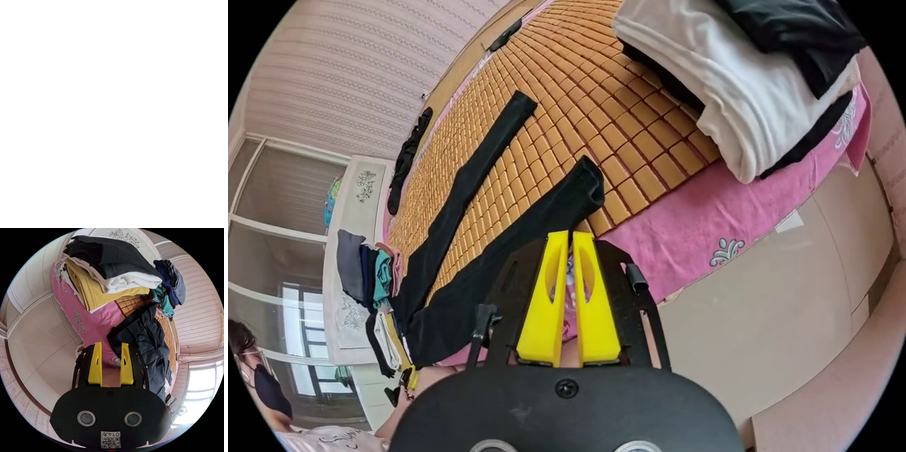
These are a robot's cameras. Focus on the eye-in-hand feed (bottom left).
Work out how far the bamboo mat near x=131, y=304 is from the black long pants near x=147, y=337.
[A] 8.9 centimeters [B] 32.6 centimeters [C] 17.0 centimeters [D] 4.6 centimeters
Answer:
[C]
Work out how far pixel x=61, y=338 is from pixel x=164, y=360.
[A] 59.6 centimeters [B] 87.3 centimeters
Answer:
[B]
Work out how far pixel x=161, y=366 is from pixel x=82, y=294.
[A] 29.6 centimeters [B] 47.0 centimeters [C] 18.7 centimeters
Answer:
[B]
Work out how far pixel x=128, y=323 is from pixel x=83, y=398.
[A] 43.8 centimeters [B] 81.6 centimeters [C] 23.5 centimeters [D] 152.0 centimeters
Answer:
[C]
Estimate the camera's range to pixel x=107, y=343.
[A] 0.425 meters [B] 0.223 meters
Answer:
[B]
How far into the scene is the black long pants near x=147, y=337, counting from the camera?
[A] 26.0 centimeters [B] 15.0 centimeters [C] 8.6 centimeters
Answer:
[A]
